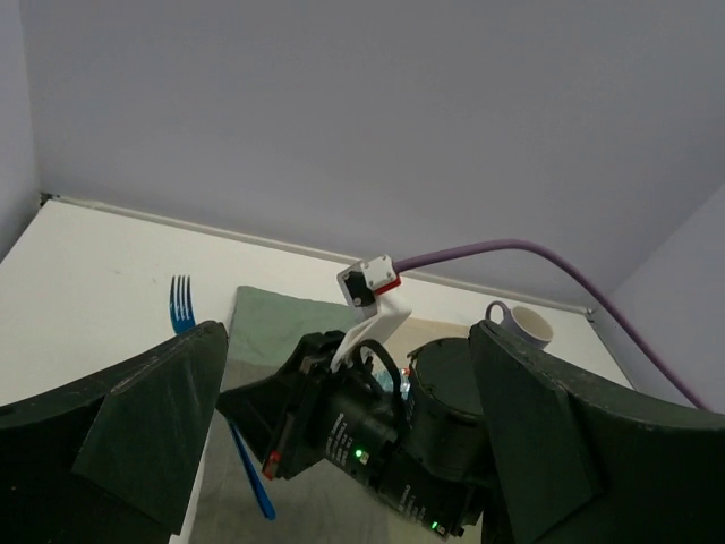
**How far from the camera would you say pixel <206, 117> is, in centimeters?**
66 centimeters

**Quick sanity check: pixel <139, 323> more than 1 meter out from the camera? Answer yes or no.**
no

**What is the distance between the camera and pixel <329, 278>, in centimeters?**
79 centimeters

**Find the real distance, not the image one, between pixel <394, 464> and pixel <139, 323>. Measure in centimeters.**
45 centimeters

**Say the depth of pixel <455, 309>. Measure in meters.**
0.87 meters

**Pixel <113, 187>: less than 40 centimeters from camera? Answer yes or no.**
no

